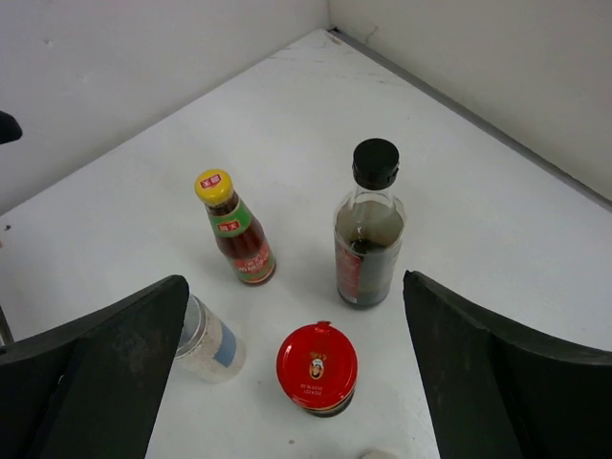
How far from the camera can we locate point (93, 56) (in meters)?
0.533

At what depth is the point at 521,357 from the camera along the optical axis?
2.66 inches

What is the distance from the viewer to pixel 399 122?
59.9 centimetres

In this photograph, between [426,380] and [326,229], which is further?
[326,229]

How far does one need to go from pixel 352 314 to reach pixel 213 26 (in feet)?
1.671

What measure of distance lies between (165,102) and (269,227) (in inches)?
12.47

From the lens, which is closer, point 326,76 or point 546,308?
point 546,308

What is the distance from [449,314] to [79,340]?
0.090 metres

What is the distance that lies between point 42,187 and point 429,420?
2.170 feet

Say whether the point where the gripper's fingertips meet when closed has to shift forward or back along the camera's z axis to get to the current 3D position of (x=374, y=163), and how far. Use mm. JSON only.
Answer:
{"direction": "forward", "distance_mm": 107}

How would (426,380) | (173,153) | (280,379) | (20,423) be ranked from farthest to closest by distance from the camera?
(173,153) → (280,379) → (426,380) → (20,423)

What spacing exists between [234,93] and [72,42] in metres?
0.249

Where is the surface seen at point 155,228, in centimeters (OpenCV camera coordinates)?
(-21.8, -0.6, 53.9)

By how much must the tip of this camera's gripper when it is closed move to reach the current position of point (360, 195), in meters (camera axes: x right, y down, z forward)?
(0.045, -0.047, 0.138)

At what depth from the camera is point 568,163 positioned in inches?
20.93

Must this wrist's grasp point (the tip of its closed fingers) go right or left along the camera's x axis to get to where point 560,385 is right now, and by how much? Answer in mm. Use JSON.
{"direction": "right", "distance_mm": 43}

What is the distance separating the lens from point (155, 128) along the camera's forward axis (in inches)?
25.15

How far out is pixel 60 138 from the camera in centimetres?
58.0

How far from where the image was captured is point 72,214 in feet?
1.849

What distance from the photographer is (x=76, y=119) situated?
1.889 feet

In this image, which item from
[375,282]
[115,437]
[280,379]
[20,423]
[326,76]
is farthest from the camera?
[326,76]

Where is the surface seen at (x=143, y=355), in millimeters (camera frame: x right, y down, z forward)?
(-48, 36, 109)

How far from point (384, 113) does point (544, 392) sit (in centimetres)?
60.0

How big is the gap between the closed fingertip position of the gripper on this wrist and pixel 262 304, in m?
0.333

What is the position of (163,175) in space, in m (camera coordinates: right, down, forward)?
(-0.224, -0.088, 0.586)

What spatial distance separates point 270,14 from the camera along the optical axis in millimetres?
664

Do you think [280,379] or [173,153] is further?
[173,153]
